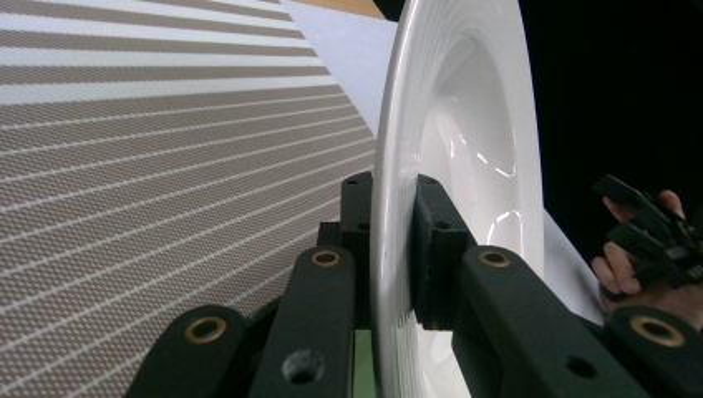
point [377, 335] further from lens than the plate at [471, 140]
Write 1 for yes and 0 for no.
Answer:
0
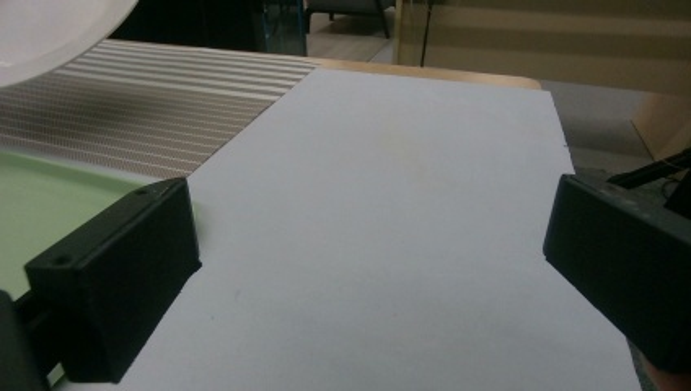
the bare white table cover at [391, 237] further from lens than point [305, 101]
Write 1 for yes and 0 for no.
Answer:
0
